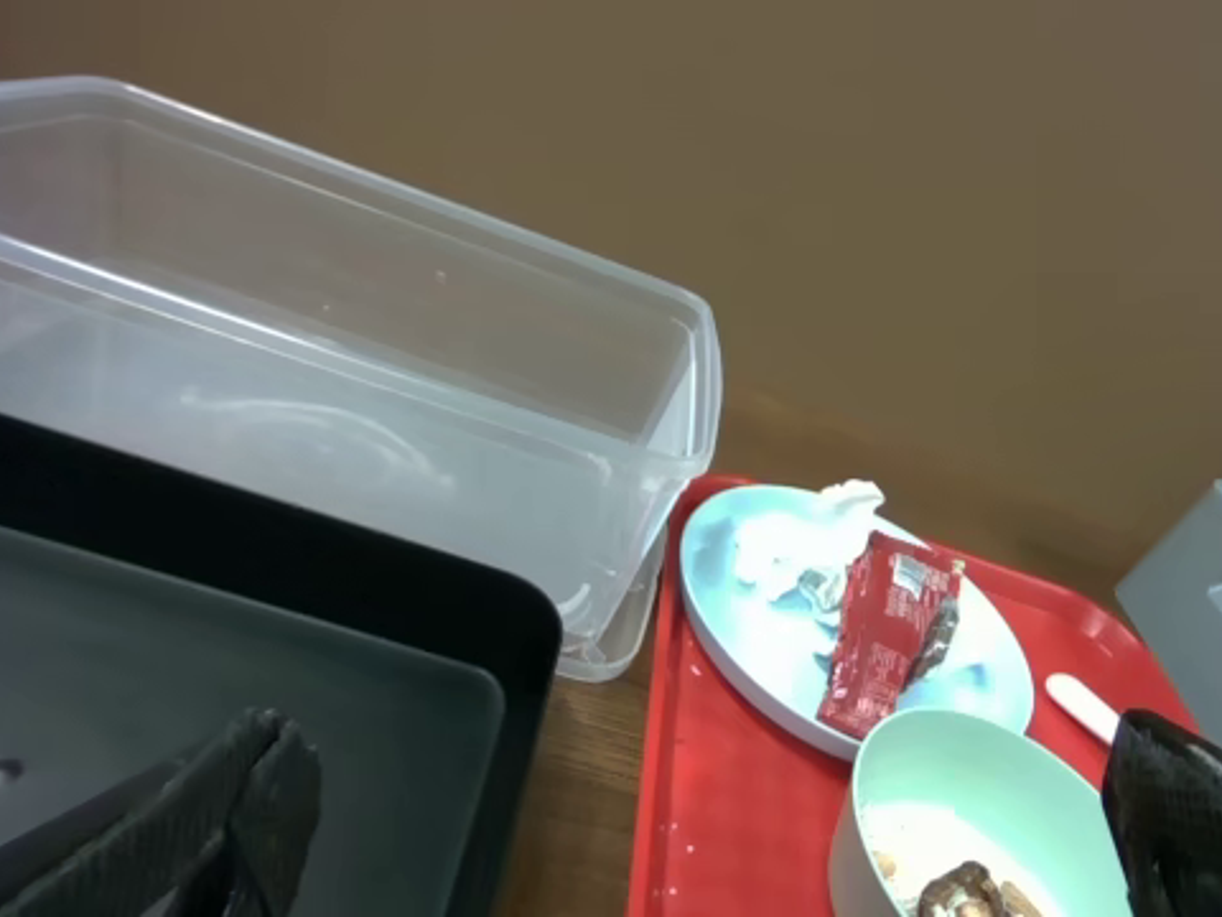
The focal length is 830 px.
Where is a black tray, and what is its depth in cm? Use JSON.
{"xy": [131, 599], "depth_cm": 27.7}
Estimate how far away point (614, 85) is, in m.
0.528
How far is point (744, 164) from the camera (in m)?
0.552
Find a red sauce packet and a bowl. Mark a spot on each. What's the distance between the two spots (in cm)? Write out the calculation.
Red sauce packet: at (905, 574), depth: about 40.1 cm
Bowl: at (961, 793), depth: about 31.9 cm
Offset in the image plane: about 7.4 cm
Depth offset = 40.1 - 31.9 = 8.2 cm
Distance = sqrt(offset in the image plane^2 + depth offset^2) = sqrt(7.4^2 + 8.2^2) = 11.0 cm
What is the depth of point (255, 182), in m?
0.401
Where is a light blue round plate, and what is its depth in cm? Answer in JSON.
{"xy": [765, 638], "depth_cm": 38.5}
